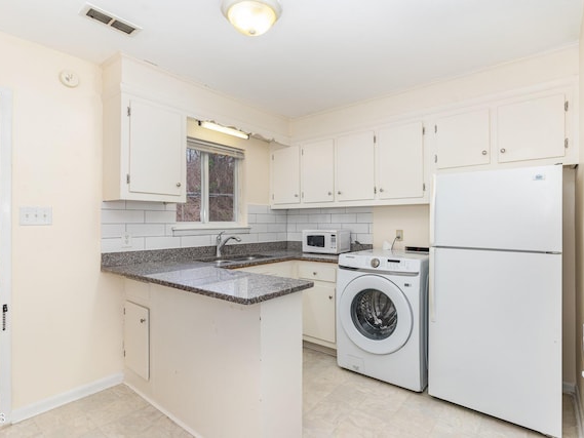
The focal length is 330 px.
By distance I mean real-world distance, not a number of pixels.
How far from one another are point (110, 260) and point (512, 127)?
10.0 feet

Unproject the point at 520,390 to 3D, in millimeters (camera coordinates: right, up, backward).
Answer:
(1336, -999, -1876)

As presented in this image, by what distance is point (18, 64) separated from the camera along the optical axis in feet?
6.80

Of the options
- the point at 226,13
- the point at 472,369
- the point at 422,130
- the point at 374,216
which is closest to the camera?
the point at 226,13

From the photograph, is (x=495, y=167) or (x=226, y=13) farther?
(x=495, y=167)

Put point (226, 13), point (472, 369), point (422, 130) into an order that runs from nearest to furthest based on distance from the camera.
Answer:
point (226, 13) → point (472, 369) → point (422, 130)

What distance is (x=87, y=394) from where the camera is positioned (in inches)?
91.8

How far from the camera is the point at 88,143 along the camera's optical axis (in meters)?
2.36

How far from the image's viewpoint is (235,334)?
162cm

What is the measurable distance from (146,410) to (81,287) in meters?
0.95

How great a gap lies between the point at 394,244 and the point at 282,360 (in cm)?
187

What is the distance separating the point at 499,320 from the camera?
194cm

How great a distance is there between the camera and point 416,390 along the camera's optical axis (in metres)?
2.29

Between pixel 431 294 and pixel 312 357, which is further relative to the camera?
pixel 312 357

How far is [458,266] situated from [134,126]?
237 centimetres

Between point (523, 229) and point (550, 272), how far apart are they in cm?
27

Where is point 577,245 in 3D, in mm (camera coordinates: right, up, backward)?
(1891, -176, -2122)

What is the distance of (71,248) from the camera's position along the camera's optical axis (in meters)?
2.28

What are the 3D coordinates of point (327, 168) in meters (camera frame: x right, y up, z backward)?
(0.37, 0.51, -3.30)

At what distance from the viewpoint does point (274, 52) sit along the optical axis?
2199 mm

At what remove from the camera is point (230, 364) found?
5.43 ft

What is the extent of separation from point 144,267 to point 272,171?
1857 mm
